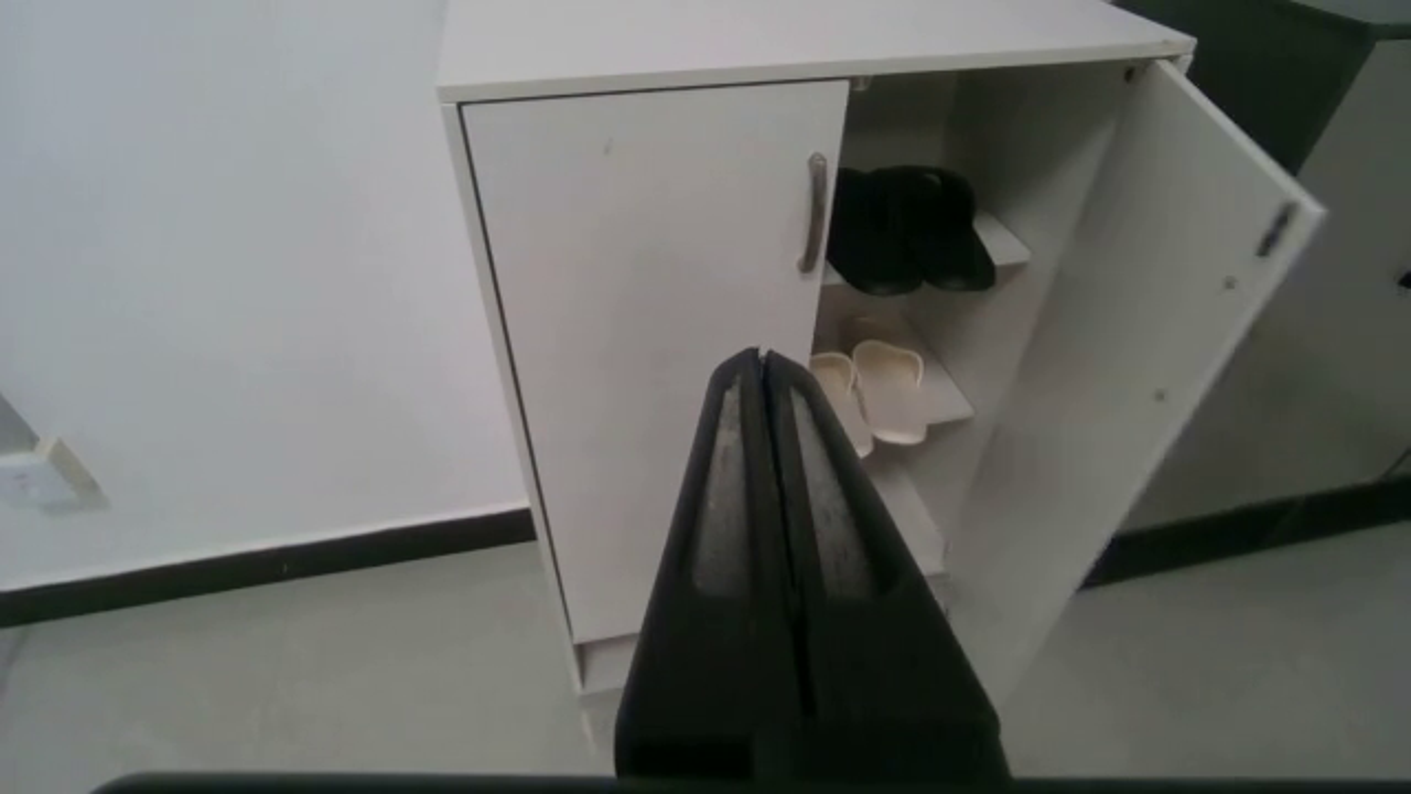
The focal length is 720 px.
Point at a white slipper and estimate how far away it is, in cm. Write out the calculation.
Position in the image: (841, 376)
Edge pixels: (824, 354), (872, 441)
Size in the image = sqrt((872 - 824)**2 + (441 - 354)**2) = 99 px
True size ~ 13.1 cm
Depth = focal length * true size / size in the image = 720 * 13.1 / 99 = 95.3 cm
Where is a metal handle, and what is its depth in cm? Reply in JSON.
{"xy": [816, 162], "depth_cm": 56.0}
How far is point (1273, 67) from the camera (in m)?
0.701
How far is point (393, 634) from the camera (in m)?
1.136
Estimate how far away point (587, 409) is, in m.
0.679
